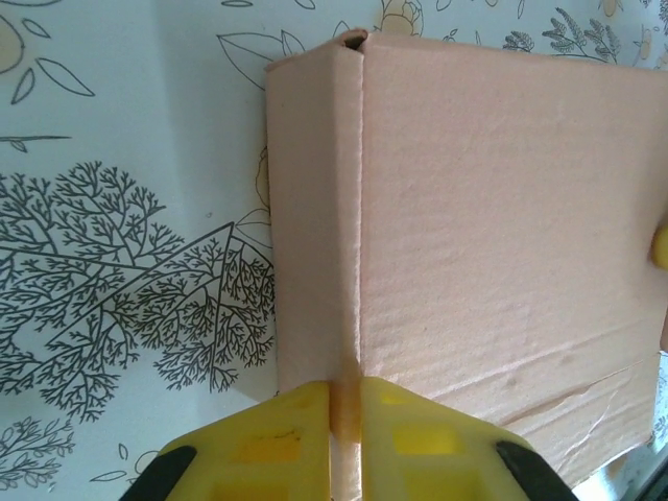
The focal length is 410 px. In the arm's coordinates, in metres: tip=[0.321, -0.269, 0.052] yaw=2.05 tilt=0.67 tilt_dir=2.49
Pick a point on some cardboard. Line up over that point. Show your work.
Cardboard: at (470, 195)
Spot straight below the gripper: (296, 363)
Offset right in the picture ≈ 0.037 m
Offset up in the picture ≈ 0.046 m
Picture right, in the arm's axes = (cos(yaw), sin(yaw)) = (cos(2.05), sin(2.05)) = (-0.461, 0.887)
Picture up, in the arm's axes = (-sin(yaw), cos(yaw)) = (-0.887, -0.461)
Move = offset right × picture right + offset up × picture up = 0.037 × (-0.461, 0.887) + 0.046 × (-0.887, -0.461) = (-0.058, 0.012) m
New position = tip + move = (0.321, -0.269) + (-0.058, 0.012) = (0.263, -0.257) m
Distance to move = √((-0.058)² + 0.012²) = 0.059 m
Lined up before moving (within 0.02 m)? 0.059 ≥ 0.02, so no
